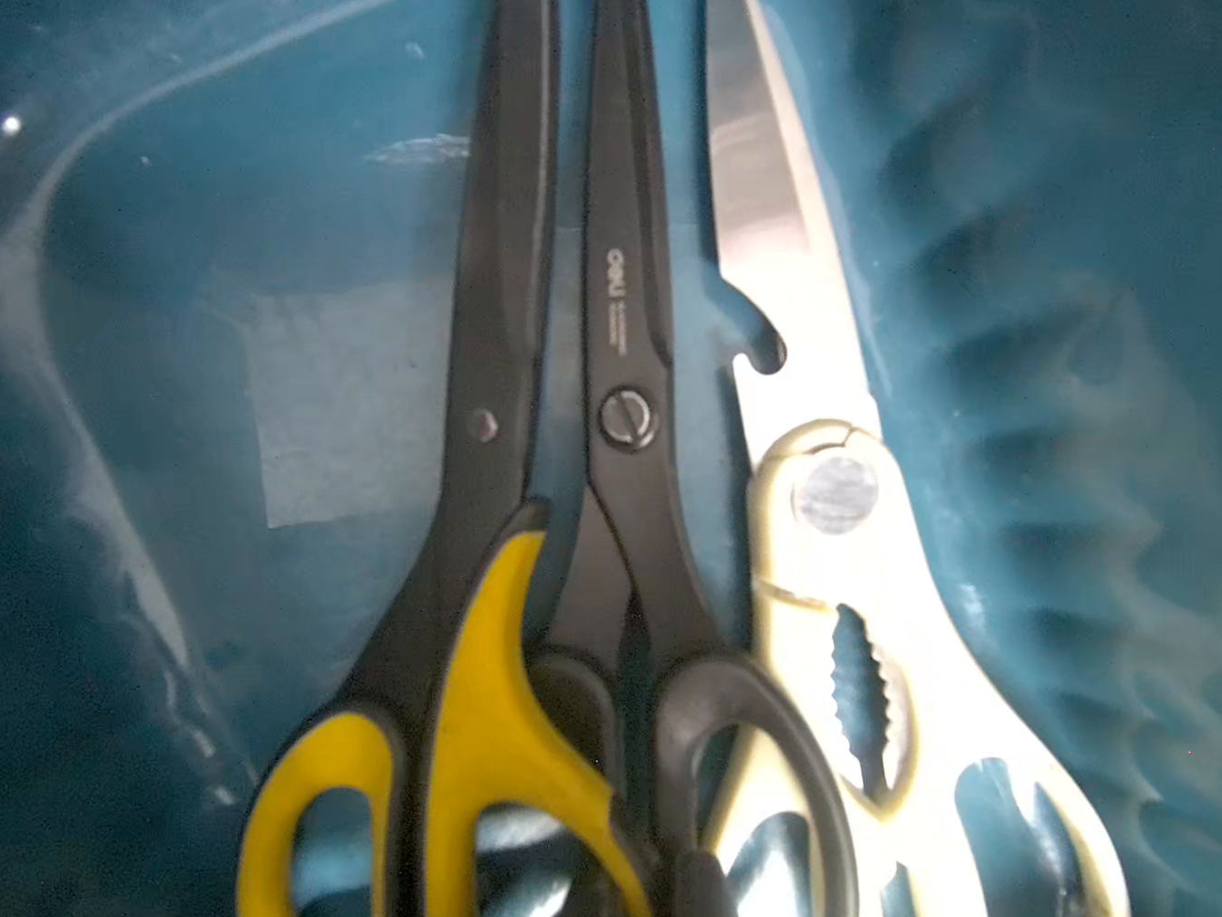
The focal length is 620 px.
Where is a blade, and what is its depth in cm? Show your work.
Pixel: (771, 214)
Edge pixels: (717, 230), (826, 206)
Size in pixels = √((826 − 717)² + (230 − 206)²) = 112 px
Actual size ≈ 1.8 cm
Depth = focal length × actual size ÷ size in pixels = 620 × 1.8 ÷ 112 = 10.0 cm
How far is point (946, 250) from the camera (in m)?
0.095
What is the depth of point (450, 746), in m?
0.087
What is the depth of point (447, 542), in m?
0.093
